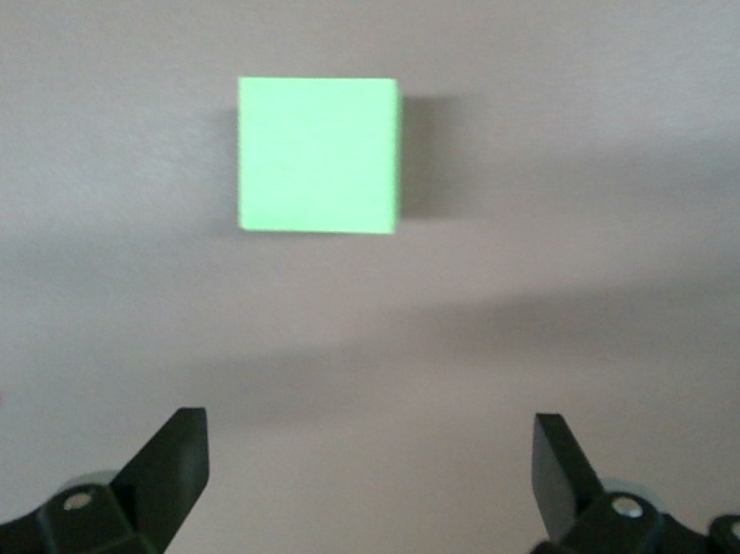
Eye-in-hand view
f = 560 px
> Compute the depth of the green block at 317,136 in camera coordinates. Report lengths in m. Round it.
0.22m.
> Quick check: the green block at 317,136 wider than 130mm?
No.
